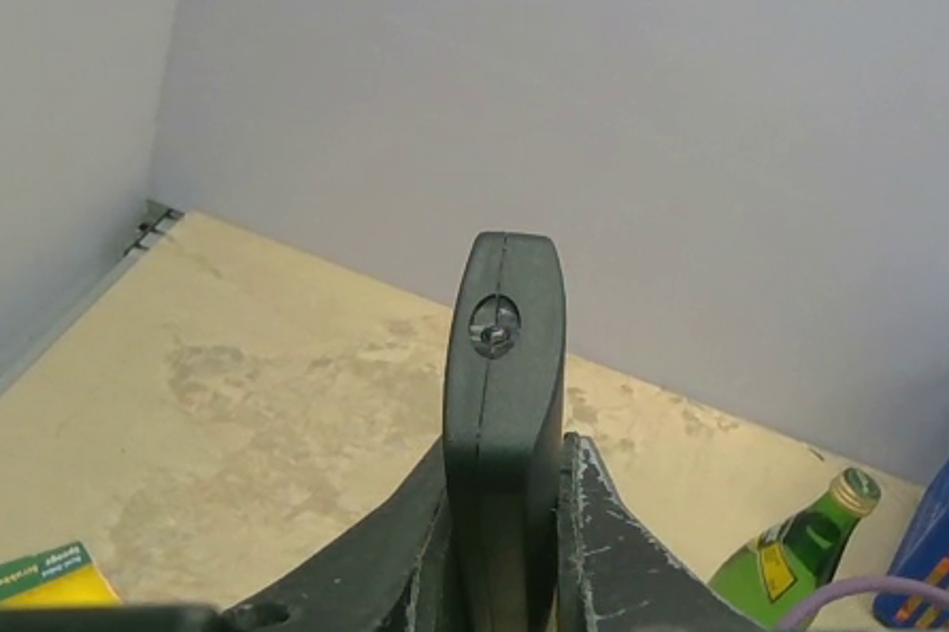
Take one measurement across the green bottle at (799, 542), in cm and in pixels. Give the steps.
Real span ≈ 4.4 cm
Edge pixels: (783, 522), (829, 580)
Span in the image = √((829 − 783)² + (580 − 522)²) = 74 px
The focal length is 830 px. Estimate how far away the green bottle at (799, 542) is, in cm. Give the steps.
Depth = focal length × real span ÷ span in the image = 830 × 4.4 ÷ 74 = 49.4 cm
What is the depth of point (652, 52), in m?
0.671
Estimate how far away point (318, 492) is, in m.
0.565
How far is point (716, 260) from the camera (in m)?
0.769
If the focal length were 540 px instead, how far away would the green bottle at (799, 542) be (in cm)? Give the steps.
Depth = focal length × real span ÷ span in the image = 540 × 4.4 ÷ 74 = 32.1 cm
